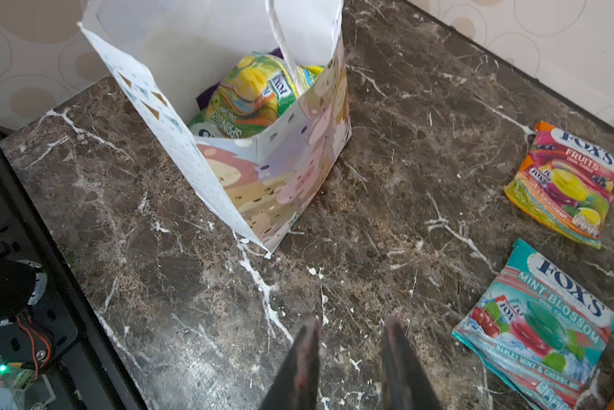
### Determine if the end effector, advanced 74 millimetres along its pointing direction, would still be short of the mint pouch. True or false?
True

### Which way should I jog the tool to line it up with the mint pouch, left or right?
right

